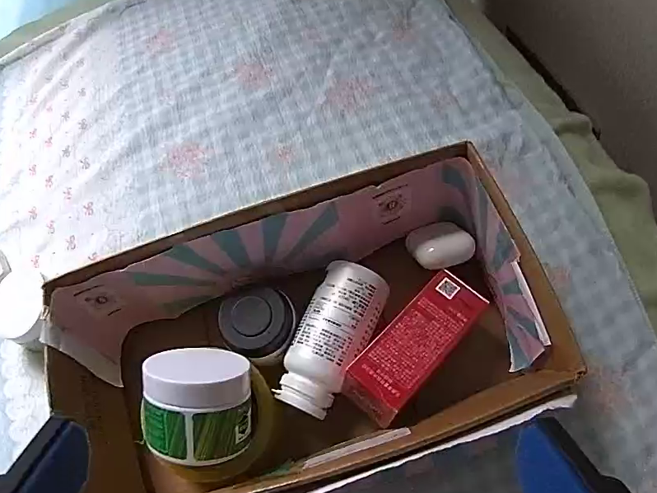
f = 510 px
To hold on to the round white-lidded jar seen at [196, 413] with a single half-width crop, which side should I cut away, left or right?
right
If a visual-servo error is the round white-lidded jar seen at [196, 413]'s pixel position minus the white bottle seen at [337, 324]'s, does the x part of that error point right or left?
left
